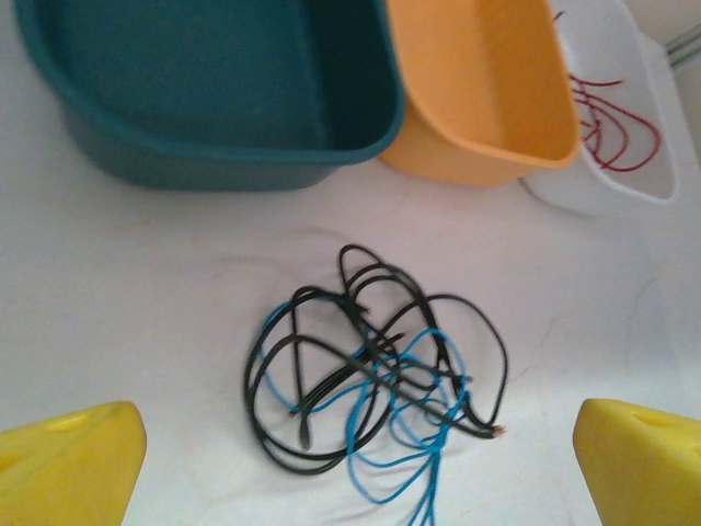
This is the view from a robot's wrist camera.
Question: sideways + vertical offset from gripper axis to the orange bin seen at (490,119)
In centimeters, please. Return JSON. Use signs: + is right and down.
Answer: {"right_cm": 11.4, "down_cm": -2.3}

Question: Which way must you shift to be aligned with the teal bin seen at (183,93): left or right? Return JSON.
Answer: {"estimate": "left"}

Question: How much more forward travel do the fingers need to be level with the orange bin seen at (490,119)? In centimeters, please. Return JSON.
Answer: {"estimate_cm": 31.1}

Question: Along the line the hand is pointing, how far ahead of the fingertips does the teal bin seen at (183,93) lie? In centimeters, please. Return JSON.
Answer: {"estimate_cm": 17.7}

